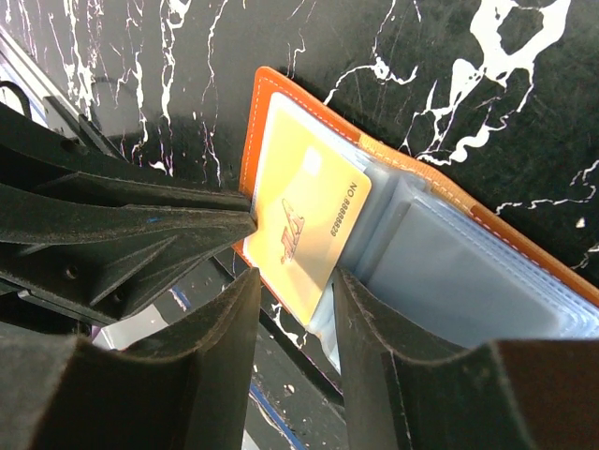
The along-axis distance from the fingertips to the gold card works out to 2 centimetres.
